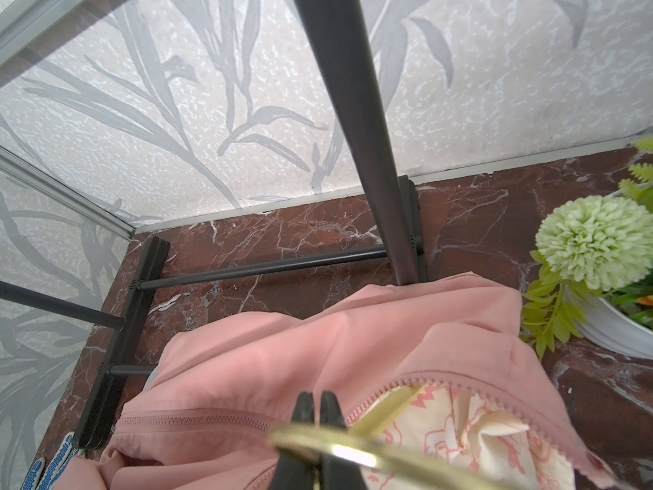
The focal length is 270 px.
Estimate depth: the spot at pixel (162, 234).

Seen from the camera, the spot at pixel (162, 234) lies at a depth of 67.7 cm.

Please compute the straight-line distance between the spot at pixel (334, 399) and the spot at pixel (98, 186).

The vector from the spot at pixel (334, 399) to the spot at pixel (98, 186) has a length of 77.5 cm.

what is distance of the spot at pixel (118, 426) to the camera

Looking through the camera, the spot at pixel (118, 426) is about 27.2 cm away.

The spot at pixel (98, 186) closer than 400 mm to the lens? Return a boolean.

False

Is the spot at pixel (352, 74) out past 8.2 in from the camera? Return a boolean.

False

